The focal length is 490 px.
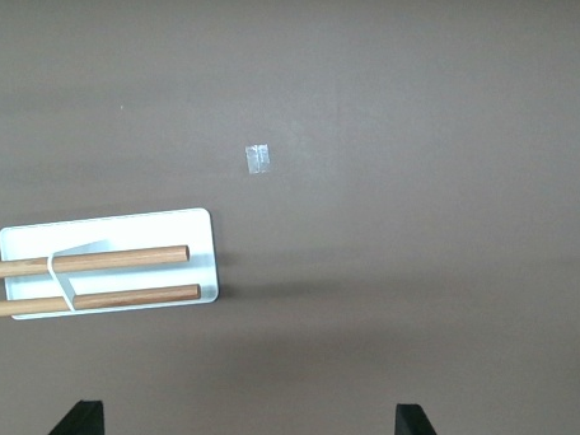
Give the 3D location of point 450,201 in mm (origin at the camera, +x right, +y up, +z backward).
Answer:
(179, 17, -550)

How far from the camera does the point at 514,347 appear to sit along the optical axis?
1.827 feet

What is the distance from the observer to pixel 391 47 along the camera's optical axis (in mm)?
543

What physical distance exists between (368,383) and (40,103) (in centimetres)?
48.7

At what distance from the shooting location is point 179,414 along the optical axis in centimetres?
56.3

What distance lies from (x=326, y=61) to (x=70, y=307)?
363 millimetres

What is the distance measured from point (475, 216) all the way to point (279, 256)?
0.223m

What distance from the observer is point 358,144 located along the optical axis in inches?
21.57

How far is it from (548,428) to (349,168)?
1.233ft

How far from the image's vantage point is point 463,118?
546 mm

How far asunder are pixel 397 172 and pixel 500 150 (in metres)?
0.116

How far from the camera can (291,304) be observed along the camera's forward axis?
55.6cm

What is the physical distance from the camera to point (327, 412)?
56.2 cm

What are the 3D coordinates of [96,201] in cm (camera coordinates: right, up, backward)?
(-21.9, 1.8, -55.3)

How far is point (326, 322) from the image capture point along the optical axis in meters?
0.557

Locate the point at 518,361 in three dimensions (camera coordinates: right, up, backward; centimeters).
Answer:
(25.9, -16.4, -55.8)

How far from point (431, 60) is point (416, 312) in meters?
0.279

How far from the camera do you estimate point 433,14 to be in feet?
1.774
